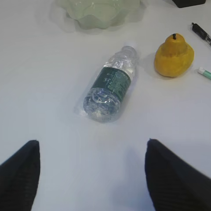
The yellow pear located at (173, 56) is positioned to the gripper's right.
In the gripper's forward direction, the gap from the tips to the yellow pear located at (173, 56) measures 28.7cm.
